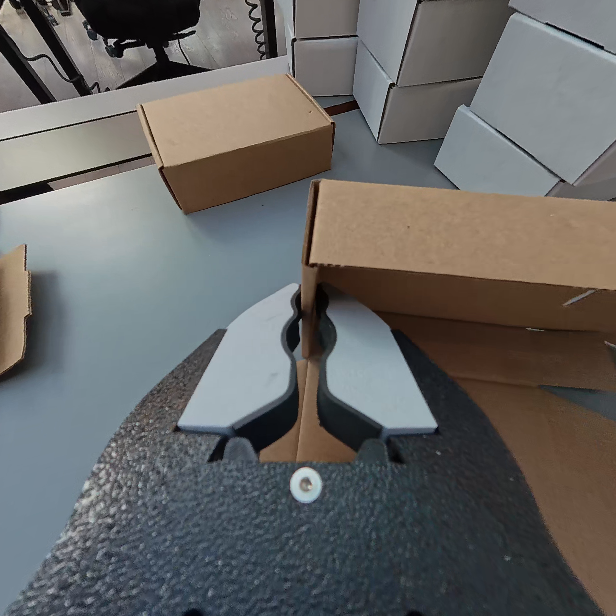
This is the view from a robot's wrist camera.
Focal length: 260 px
Could you estimate how far pixel (x=177, y=49) is from the camera?
Answer:
That's 2.042 metres.
The brown cardboard box @ (x=466, y=234) vs the flat brown cardboard sheet @ (x=14, y=310), which is nearer the lens?
Answer:
The closer one is the brown cardboard box.
Let me know how far beyond pixel (x=526, y=210) pixel (x=186, y=119) sits along the viewing direction.
Answer:
Roughly 0.135 metres.
how far the grey table @ (x=133, y=283) from the finished brown box @ (x=234, y=140)
Answer:
approx 0.141 metres
Checking: how far is the finished brown box @ (x=234, y=140) from my camera right now?
Answer:
0.214 metres, roughly.
the depth at the grey table @ (x=133, y=283)?
Answer:
0.198 metres or so.
